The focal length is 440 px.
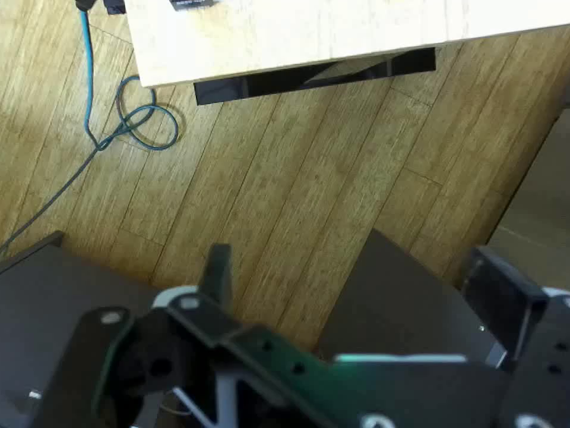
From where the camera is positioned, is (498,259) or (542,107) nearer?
(498,259)

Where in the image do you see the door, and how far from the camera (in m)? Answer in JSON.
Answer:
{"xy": [398, 297], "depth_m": 0.950}

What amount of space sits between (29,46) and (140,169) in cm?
42.2

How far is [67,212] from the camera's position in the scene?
1216 millimetres

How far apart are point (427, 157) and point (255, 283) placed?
0.620 m

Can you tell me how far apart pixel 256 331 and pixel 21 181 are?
1325 millimetres

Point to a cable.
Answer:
(89, 107)

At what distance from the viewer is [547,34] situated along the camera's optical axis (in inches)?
49.20

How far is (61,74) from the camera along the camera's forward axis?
1146 millimetres

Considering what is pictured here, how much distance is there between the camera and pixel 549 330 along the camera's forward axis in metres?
0.102

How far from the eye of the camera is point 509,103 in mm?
1275

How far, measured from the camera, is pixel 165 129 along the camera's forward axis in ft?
3.923

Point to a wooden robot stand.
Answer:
[297, 35]

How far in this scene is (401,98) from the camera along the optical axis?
1.242 metres

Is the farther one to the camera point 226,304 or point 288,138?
point 288,138

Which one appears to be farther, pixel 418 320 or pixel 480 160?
pixel 480 160

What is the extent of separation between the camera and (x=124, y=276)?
119.7 cm

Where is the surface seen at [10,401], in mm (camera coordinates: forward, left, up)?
(636, 413, -282)

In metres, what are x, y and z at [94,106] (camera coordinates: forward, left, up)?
(1.168, 0.520, 0.293)

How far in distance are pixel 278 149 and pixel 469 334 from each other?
0.728 metres
